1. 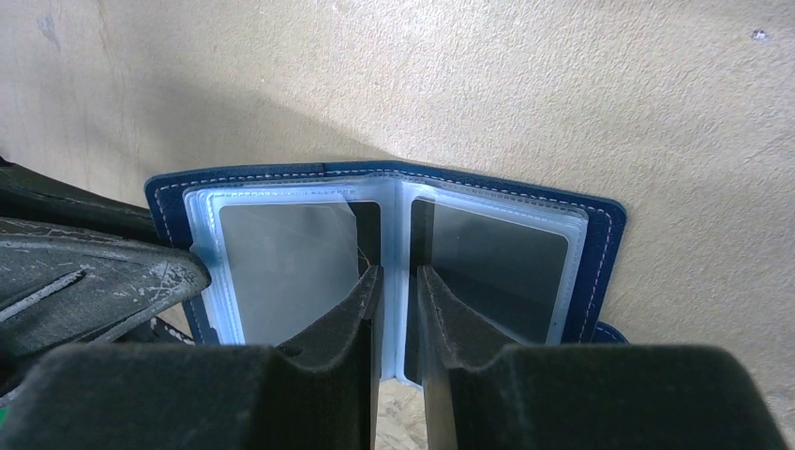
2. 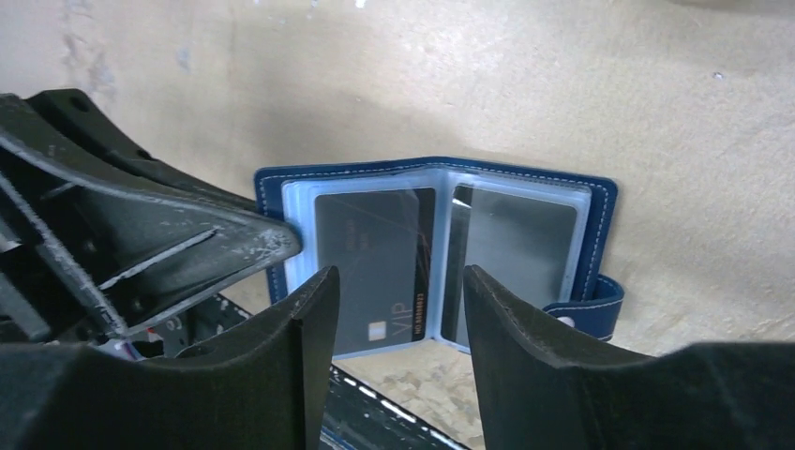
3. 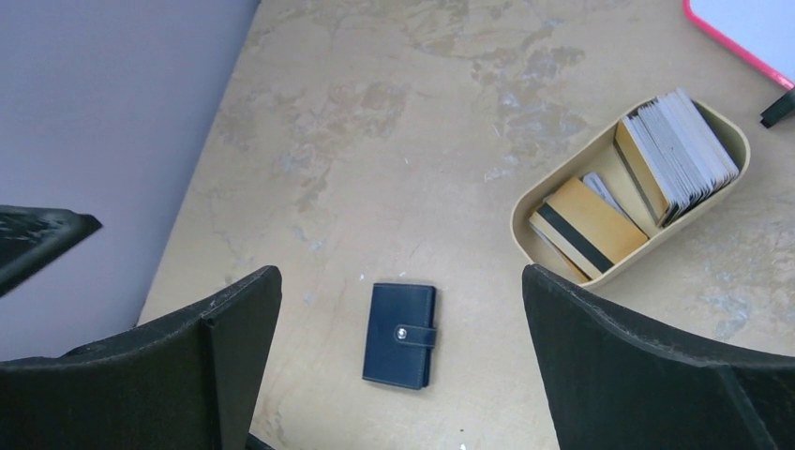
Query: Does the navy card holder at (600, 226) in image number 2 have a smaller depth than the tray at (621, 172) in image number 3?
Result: yes
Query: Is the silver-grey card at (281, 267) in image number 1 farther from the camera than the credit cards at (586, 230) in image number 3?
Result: no
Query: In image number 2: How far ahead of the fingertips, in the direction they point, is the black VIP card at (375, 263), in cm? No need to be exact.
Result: 3
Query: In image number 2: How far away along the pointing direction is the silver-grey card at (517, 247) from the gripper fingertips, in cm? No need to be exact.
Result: 3
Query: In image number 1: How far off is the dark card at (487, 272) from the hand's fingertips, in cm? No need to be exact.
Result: 3
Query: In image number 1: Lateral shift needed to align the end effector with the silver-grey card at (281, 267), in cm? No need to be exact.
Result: 4 left
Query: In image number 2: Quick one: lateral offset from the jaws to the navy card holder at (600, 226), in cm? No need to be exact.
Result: 8 right
